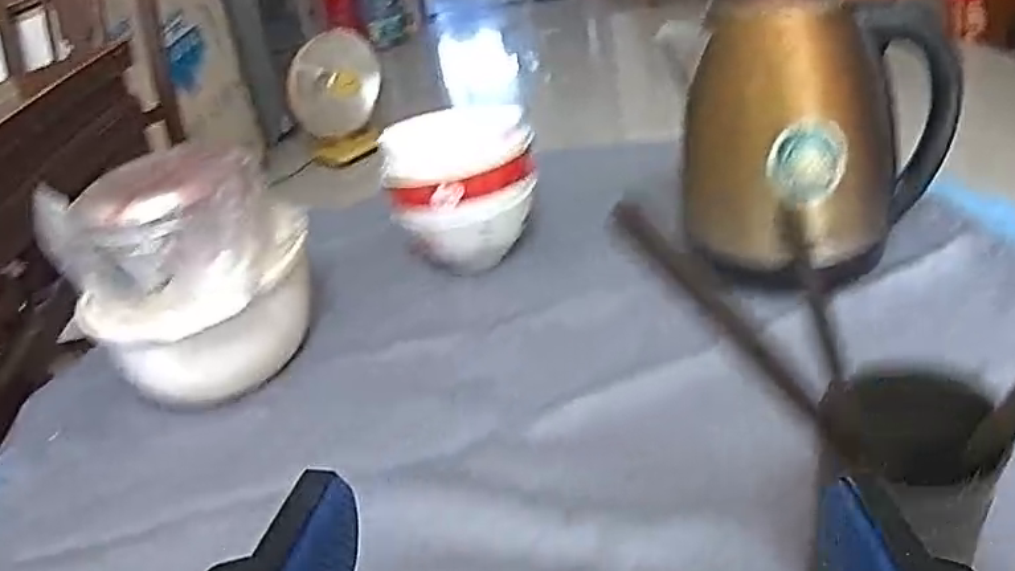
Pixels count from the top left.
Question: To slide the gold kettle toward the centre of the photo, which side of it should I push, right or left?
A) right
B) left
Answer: A

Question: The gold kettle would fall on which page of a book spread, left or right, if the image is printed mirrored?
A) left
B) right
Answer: A

